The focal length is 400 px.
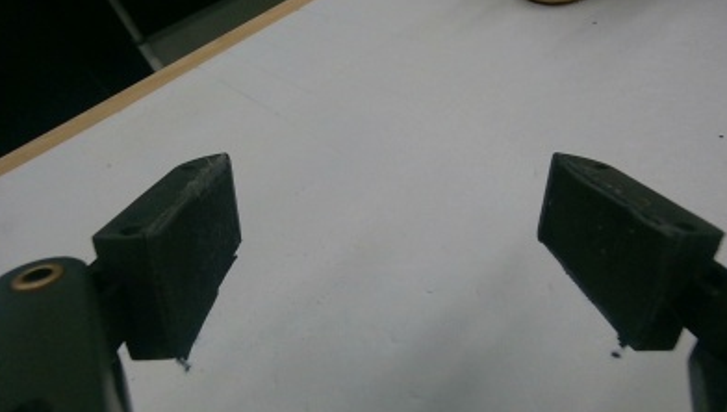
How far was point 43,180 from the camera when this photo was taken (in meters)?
0.30

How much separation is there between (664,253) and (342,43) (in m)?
0.31

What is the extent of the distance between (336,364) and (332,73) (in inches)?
8.75

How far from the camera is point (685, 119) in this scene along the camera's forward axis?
0.617 ft

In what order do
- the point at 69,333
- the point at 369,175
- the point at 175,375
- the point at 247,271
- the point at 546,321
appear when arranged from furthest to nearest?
the point at 369,175 → the point at 247,271 → the point at 175,375 → the point at 546,321 → the point at 69,333

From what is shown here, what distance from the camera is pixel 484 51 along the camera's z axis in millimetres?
273

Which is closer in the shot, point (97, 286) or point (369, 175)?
point (97, 286)

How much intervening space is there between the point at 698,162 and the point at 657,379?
103 millimetres

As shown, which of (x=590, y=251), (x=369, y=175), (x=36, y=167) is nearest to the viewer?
(x=590, y=251)

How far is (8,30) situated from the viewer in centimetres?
121.4

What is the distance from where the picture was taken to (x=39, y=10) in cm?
120.5

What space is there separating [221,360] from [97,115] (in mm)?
356

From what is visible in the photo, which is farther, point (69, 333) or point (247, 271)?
point (247, 271)

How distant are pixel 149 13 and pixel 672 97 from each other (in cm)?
163.7

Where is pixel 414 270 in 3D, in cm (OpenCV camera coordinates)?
(2.2, 2.7, 17.1)

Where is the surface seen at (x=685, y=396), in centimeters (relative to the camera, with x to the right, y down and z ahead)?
(9.6, 5.6, 11.7)

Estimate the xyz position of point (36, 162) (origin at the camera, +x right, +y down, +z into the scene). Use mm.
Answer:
(-266, -36, 329)

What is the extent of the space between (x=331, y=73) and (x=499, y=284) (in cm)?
21.4

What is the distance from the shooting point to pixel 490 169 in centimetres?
19.8

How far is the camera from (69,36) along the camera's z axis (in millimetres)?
1278

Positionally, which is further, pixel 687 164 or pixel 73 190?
pixel 73 190

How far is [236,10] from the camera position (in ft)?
5.27

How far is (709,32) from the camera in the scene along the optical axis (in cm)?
22.6
